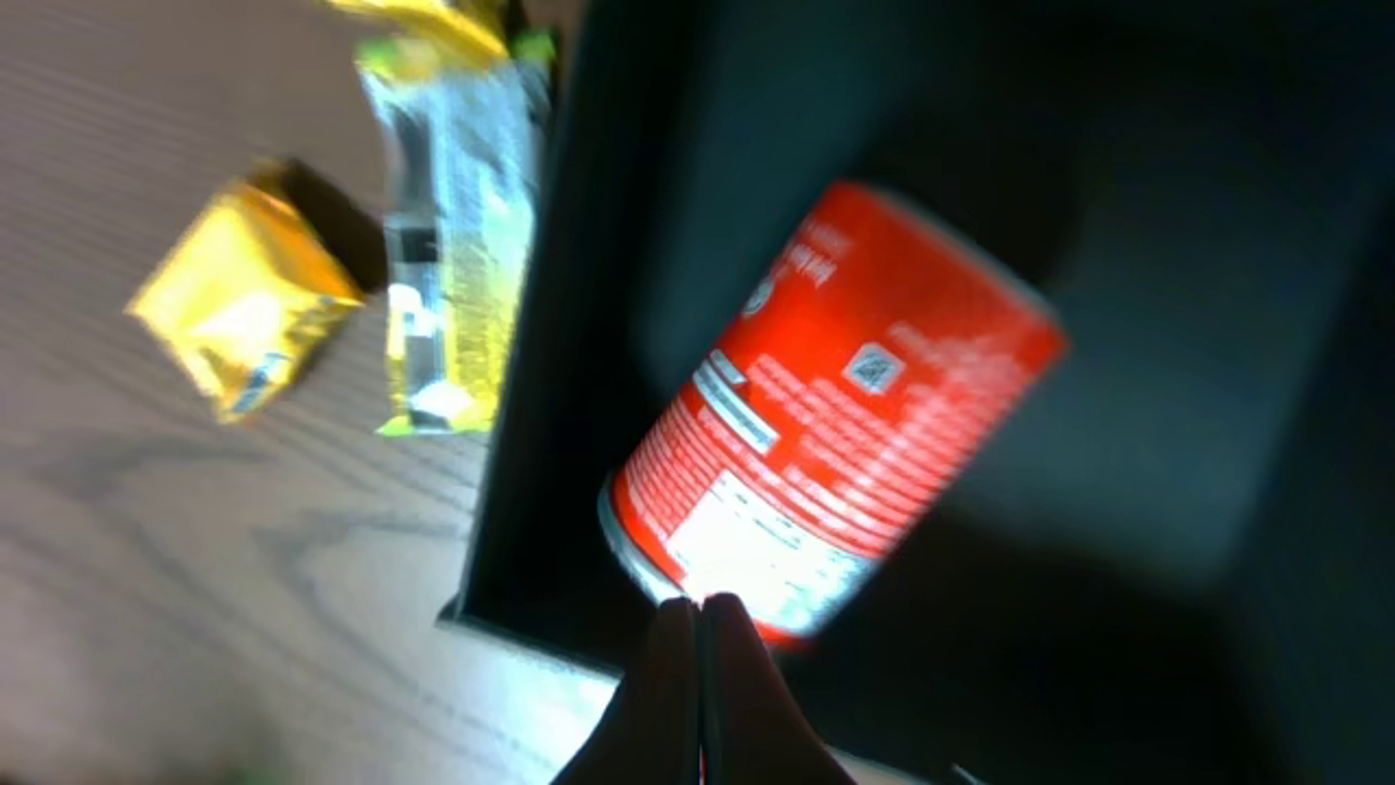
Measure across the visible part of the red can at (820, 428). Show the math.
Real span ≈ 6.0 cm
Edges: (713, 350), (927, 505)
Span in the image = √((927 − 713)² + (505 − 350)²) = 264 px
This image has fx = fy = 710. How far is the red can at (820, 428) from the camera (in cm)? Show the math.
Depth = focal length × real span ÷ span in the image = 710 × 6.0 ÷ 264 = 16.1 cm
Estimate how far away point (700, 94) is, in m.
0.21
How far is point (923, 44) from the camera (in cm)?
19.8
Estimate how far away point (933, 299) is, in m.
0.14
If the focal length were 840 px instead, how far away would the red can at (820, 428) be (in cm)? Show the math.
Depth = focal length × real span ÷ span in the image = 840 × 6.0 ÷ 264 = 19.1 cm
